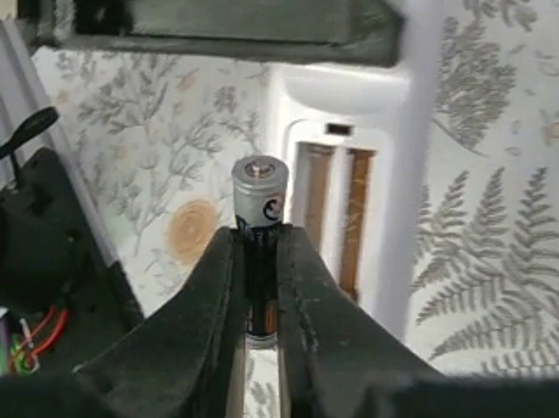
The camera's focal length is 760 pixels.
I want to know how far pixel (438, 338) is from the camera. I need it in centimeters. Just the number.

35.5

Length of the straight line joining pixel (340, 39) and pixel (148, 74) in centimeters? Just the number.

36.8

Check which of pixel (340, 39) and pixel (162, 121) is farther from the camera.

pixel (162, 121)

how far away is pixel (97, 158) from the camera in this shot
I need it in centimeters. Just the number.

53.3

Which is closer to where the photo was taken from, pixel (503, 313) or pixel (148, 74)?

pixel (503, 313)

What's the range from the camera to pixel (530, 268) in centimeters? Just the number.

34.0

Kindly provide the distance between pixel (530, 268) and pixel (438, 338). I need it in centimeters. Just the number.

5.2

